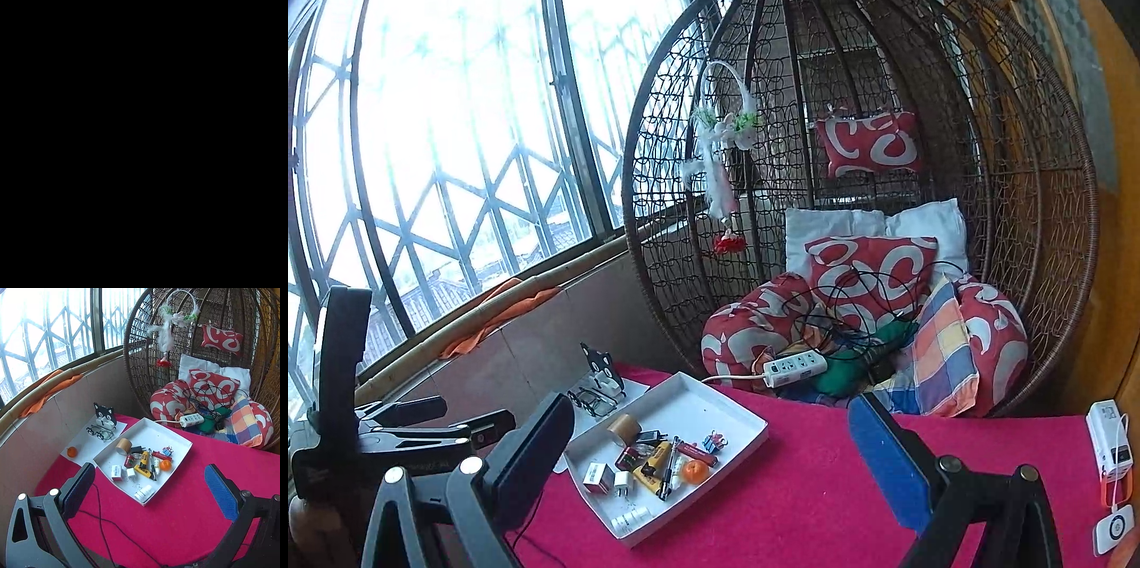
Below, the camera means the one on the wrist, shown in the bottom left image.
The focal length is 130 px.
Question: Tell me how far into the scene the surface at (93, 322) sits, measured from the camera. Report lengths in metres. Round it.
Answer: Approximately 0.57 m

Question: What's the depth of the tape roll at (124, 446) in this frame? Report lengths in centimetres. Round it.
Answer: Approximately 49 cm

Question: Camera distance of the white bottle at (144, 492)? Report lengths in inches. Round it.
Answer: Approximately 15 in

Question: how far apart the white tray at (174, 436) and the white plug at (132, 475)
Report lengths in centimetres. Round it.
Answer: Approximately 24 cm

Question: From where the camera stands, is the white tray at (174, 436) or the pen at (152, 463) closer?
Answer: The pen

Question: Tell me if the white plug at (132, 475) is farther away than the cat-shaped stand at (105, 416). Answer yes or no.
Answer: No

